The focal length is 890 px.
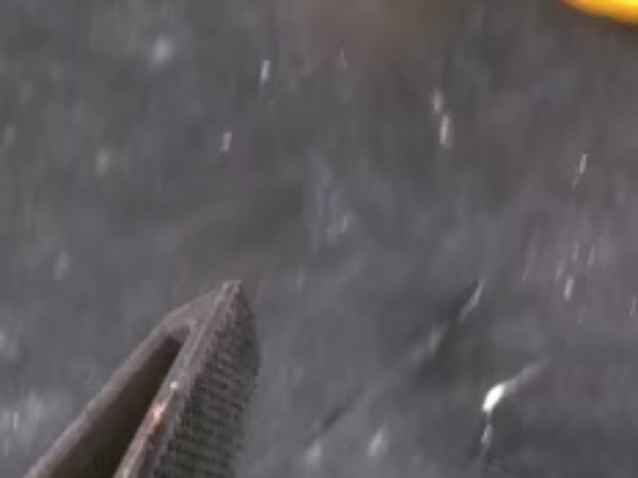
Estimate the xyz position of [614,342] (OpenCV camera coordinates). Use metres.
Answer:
(0.065, 0.022, 0.186)

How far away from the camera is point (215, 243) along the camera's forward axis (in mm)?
188

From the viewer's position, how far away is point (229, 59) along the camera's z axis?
18.8cm

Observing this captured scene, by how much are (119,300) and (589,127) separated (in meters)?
0.10

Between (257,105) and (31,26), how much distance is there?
0.04 metres

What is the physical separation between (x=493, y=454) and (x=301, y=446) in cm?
4.1

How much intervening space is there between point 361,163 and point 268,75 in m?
0.03

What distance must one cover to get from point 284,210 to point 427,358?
0.04m

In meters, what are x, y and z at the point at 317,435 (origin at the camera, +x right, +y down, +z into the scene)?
(0.000, 0.041, 0.188)

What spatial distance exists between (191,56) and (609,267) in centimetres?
9.6

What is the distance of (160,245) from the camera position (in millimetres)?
188

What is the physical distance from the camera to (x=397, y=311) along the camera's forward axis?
187 millimetres

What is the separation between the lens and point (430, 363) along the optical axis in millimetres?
187

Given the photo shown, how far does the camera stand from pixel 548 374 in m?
0.19

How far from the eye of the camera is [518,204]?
0.612 feet

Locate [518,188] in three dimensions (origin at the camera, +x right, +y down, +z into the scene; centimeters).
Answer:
(4.3, -1.1, 18.7)

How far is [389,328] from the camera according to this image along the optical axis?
187 mm

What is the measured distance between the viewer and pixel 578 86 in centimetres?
18.6
